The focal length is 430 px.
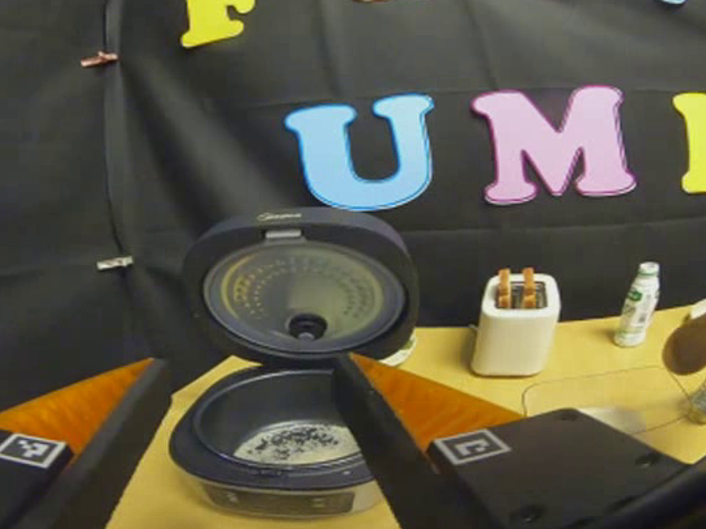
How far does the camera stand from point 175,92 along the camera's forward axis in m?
0.915

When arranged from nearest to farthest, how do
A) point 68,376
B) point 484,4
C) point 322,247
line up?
point 322,247
point 484,4
point 68,376

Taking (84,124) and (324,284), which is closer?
(324,284)

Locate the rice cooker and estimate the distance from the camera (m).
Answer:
(281, 447), 0.452 m

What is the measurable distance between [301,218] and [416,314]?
16.7cm

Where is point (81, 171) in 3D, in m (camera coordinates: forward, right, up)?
(0.898, -0.706, 0.261)

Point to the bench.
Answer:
(588, 375)

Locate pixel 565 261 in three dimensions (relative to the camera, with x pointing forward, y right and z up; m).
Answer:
(0.860, 0.483, -0.014)

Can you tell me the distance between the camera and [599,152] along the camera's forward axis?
2.579 ft

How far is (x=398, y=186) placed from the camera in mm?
903

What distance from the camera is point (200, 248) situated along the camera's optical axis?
1.253 feet

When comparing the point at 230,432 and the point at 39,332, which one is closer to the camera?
the point at 230,432

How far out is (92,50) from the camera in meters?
0.865

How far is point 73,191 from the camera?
88.2 cm

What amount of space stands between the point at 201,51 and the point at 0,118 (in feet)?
1.828

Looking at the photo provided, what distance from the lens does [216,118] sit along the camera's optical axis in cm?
92.8

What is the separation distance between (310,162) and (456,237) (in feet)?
1.258

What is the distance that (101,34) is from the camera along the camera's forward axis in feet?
2.897

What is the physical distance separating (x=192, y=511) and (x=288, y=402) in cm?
19.8
